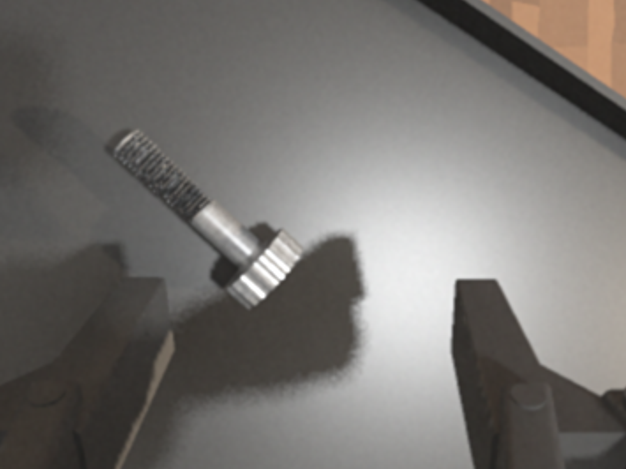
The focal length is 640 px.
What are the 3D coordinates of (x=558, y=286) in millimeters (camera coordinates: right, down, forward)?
(68, 14, 175)

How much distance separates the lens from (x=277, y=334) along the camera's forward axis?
164 mm

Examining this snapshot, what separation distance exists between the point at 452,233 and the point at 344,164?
34 mm

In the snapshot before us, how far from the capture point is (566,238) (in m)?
0.175

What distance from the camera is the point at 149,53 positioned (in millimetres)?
156

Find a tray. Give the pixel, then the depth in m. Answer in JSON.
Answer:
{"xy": [298, 103], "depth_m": 0.162}

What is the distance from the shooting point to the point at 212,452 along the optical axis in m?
0.163

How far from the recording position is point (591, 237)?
0.176 meters

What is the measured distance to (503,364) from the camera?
0.096 metres

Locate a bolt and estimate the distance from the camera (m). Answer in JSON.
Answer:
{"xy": [216, 223], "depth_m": 0.147}

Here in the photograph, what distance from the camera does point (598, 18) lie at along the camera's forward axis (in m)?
0.177

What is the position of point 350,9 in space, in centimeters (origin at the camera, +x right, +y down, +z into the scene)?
(1.0, -5.9, 16.3)

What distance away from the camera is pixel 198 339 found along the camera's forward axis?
161 mm

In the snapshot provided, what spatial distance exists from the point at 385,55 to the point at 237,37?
0.038m
